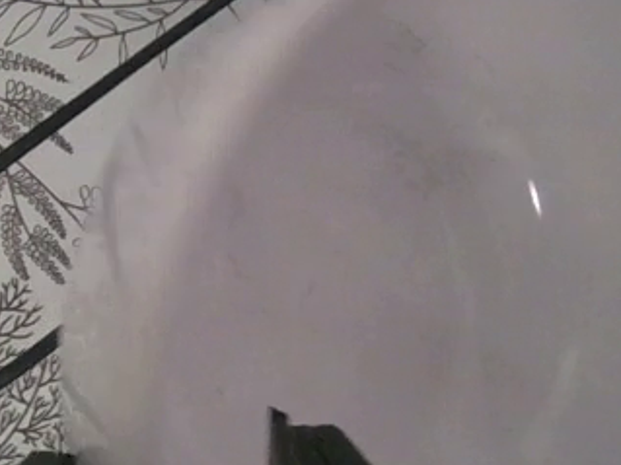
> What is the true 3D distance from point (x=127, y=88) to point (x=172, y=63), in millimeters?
10 mm
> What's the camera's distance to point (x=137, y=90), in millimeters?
162 mm or so.
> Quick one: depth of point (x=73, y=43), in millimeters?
157 mm, roughly.
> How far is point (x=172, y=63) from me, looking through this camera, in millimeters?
165 mm, roughly.
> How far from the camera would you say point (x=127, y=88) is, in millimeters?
It's 162 mm away.
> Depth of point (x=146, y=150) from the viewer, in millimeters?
About 162 mm.
